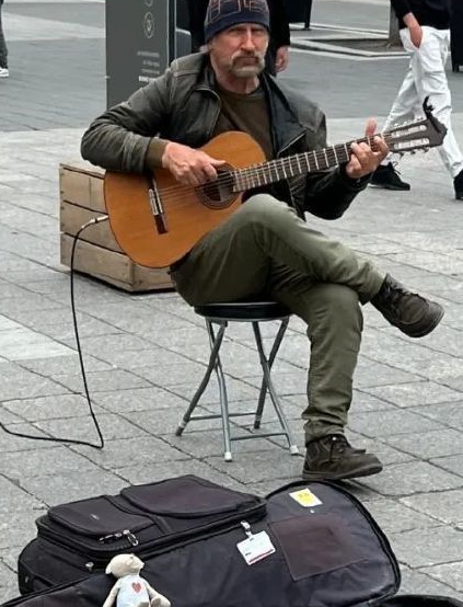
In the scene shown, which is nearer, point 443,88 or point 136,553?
point 136,553

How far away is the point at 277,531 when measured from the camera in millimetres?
4810

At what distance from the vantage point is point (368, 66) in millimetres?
21062

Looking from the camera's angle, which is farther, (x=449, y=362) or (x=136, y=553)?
(x=449, y=362)

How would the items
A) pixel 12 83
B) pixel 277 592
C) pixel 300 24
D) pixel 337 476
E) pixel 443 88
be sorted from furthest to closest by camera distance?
1. pixel 300 24
2. pixel 12 83
3. pixel 443 88
4. pixel 337 476
5. pixel 277 592

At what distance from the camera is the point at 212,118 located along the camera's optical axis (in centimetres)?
631

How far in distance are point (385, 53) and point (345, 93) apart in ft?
15.0

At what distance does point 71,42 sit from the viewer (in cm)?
2386

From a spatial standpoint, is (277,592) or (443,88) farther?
(443,88)

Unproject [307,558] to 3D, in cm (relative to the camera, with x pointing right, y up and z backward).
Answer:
(19, -63, -476)

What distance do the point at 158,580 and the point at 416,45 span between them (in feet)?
23.0

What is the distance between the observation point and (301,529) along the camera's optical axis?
483cm

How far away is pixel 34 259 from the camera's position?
9.88 m

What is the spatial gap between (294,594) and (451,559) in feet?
2.65

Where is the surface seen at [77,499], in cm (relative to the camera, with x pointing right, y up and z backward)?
(-47, -59, -588)

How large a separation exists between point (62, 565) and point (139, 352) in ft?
10.2

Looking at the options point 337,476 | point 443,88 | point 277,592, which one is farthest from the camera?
point 443,88

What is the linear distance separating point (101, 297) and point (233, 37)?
113 inches

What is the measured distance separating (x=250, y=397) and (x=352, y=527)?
229 centimetres

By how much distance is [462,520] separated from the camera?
5700 mm

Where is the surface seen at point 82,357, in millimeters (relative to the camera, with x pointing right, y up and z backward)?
(-580, -211, -7555)

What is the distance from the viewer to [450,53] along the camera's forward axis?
68.6 ft

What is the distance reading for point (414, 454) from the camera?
6.40 meters
